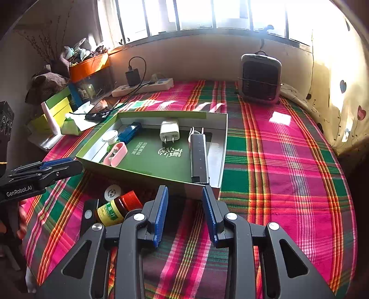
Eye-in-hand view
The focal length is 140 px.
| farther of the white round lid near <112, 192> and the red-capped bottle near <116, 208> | white round lid |
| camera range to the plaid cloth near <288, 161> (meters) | 0.185 |
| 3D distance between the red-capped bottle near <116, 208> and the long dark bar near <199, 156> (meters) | 0.121 |
